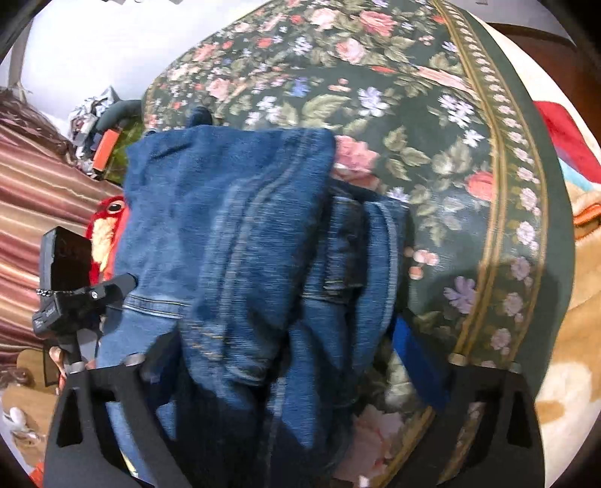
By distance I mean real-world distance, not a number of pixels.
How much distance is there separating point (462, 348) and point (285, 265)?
92 mm

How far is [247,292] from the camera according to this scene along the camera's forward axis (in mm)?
71

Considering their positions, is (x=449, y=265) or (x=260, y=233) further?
(x=449, y=265)

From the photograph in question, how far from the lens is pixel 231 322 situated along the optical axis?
2.71 inches

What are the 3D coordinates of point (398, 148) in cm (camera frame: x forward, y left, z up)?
(12.1, -6.3, 6.1)

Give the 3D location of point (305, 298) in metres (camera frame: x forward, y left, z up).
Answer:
(0.080, -0.004, -0.018)

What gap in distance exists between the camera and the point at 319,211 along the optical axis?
0.080 metres

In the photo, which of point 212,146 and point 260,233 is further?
point 212,146

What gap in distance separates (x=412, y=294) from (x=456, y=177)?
69mm

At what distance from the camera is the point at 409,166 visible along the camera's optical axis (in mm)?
116

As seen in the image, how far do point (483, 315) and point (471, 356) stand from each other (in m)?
0.020

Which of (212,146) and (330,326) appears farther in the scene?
(212,146)

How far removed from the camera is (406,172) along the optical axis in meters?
0.117

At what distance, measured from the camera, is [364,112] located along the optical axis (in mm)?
133

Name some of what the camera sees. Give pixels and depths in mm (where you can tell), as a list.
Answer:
- striped curtain [38,180]
- tan blanket [579,330]
- red plush toy [107,229]: 531 mm

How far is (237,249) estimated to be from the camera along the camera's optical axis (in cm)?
7.2

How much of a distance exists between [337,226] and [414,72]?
16.6cm

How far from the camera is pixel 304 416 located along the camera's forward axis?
66 mm
